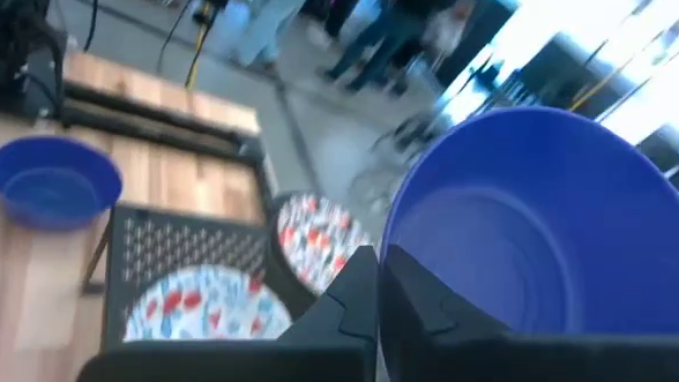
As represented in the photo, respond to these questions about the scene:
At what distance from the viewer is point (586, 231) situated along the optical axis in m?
0.15

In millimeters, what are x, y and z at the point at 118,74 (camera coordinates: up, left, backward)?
(189, 359, -612)

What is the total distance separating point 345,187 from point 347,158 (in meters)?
0.33

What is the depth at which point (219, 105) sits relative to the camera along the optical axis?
0.73 m

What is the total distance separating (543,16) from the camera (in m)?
3.42

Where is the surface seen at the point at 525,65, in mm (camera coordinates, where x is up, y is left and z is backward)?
(1179, -1747, -3507)

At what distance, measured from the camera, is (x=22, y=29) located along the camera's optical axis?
412 millimetres

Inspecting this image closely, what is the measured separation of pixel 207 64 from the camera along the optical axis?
94.99 inches

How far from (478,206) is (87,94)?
578 mm

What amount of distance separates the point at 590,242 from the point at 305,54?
144.69 inches

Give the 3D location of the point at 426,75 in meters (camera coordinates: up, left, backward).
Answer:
(1.338, -1.010, -4.369)

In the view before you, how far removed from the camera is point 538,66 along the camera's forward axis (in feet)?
11.22

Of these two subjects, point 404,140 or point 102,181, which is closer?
point 102,181

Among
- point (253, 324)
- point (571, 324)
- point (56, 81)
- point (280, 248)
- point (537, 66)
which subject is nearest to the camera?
point (571, 324)

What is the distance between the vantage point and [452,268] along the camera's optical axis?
148mm

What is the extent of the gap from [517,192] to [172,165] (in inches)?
20.90

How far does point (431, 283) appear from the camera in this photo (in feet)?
0.26

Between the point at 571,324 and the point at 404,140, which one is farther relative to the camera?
the point at 404,140

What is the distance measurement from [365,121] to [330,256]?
10.110 feet

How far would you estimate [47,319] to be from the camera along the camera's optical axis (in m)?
0.35

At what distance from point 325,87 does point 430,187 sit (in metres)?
3.34

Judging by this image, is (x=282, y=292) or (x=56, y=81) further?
(x=56, y=81)

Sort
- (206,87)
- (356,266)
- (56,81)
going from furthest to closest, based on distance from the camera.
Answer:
(206,87) → (56,81) → (356,266)
